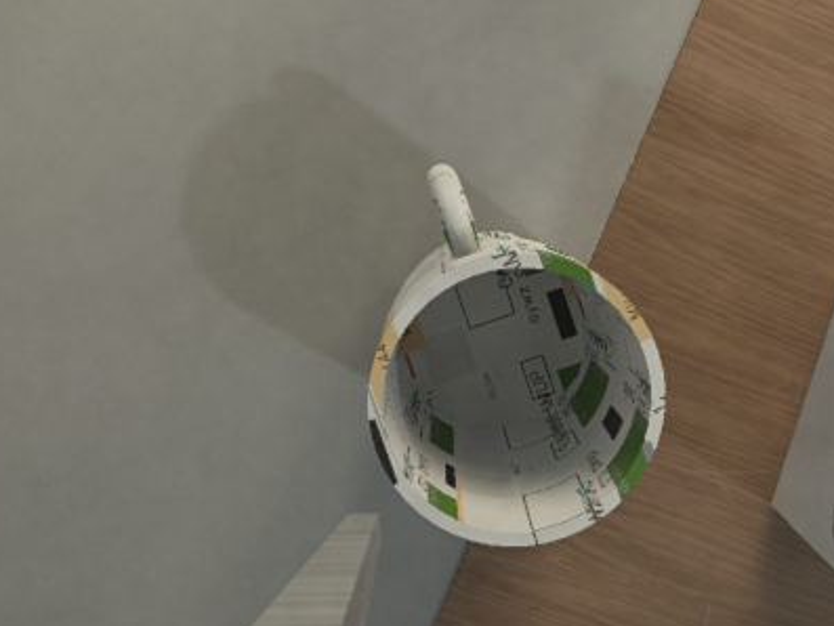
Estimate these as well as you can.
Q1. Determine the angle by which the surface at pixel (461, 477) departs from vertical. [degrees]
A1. 1

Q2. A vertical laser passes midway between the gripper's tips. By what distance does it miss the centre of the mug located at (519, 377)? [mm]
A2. 16

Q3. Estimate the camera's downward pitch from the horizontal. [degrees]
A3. 80

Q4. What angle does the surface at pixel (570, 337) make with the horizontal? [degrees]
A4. 0

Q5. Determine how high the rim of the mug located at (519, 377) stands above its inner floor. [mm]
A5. 96

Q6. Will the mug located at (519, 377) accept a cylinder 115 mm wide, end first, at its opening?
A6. No

